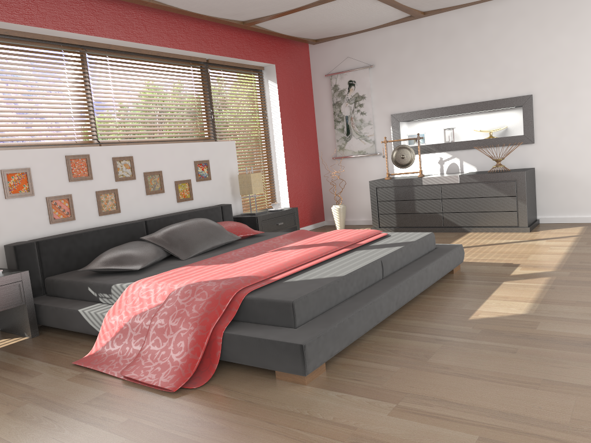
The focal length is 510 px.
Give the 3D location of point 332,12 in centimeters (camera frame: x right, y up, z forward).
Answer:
(36, 207, 507)

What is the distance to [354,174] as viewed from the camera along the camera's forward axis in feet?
22.0

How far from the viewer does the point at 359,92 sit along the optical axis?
647 cm

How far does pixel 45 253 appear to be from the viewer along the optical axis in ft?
11.6

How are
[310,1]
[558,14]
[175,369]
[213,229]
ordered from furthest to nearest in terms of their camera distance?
[558,14], [310,1], [213,229], [175,369]

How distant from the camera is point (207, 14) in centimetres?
477

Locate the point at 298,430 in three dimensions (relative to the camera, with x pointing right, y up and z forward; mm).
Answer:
(9, -734, 1801)

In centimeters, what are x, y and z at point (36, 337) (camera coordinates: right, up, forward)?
(-162, -73, 320)

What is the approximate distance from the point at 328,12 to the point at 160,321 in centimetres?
373

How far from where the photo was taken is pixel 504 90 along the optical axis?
553 centimetres

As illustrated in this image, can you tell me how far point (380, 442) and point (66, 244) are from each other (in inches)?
111

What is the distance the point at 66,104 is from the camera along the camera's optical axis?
417 cm

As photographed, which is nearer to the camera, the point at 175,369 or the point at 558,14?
the point at 175,369

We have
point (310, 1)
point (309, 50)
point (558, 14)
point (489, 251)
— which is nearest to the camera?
point (489, 251)

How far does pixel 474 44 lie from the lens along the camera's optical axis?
5622mm

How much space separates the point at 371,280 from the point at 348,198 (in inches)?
155

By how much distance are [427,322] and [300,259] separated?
2.64 feet

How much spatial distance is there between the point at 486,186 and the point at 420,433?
400 cm

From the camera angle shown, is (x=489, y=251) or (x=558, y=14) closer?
(x=489, y=251)

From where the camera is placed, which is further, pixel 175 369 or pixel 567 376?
pixel 175 369

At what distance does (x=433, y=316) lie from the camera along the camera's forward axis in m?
2.86

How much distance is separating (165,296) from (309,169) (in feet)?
14.1

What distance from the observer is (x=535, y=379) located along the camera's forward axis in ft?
6.57
